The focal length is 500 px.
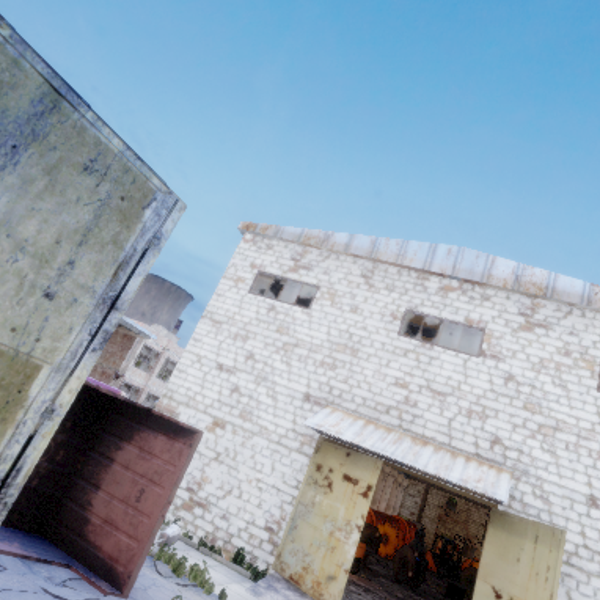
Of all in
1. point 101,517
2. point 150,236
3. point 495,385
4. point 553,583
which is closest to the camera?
point 150,236

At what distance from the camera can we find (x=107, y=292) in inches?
72.7

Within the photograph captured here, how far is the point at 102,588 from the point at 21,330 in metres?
10.4

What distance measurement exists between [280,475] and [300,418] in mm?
1842

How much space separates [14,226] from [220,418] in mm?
18203

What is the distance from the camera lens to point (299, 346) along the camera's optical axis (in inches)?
756

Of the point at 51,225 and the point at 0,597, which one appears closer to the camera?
the point at 51,225

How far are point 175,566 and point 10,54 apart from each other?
14.1 meters

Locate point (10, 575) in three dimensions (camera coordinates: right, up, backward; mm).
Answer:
(-4751, -4440, -9476)

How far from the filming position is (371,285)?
758 inches

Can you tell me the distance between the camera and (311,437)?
17.8 m

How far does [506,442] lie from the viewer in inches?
620

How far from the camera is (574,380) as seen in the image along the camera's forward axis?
1574 centimetres

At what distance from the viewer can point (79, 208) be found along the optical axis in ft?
5.46

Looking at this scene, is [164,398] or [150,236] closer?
[150,236]

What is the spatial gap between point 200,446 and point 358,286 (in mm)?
8012

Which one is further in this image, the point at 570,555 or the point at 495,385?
the point at 495,385

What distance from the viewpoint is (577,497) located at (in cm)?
1466

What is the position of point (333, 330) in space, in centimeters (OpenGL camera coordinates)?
(131, -102, -1901)

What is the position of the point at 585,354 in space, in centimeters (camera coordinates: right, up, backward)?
(911, -165, -1590)

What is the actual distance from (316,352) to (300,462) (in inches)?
145

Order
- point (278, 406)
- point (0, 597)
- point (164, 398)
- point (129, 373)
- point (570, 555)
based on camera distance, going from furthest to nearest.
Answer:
point (129, 373) → point (164, 398) → point (278, 406) → point (570, 555) → point (0, 597)

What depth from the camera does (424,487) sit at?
6651cm
